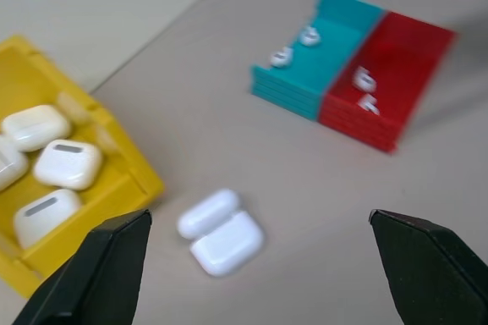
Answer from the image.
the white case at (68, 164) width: 46 millimetres
